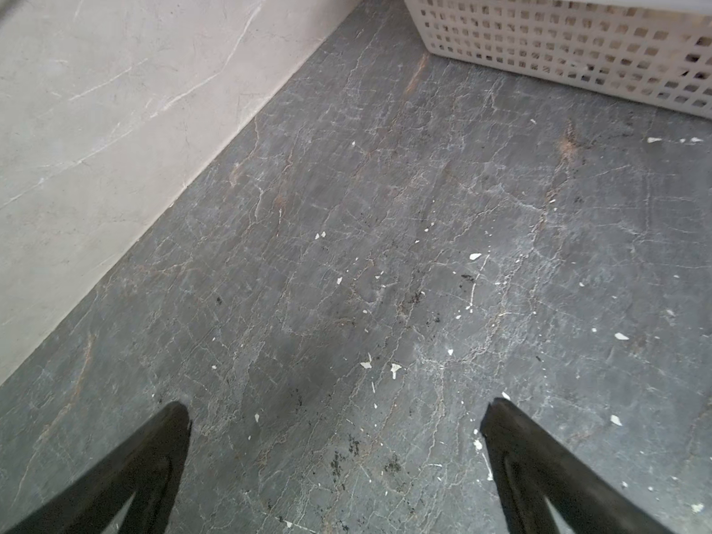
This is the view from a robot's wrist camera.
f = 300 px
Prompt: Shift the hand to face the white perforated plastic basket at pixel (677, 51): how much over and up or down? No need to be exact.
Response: Go 221 millimetres right and 108 millimetres up.

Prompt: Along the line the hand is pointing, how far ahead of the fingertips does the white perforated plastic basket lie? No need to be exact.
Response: 163 millimetres.

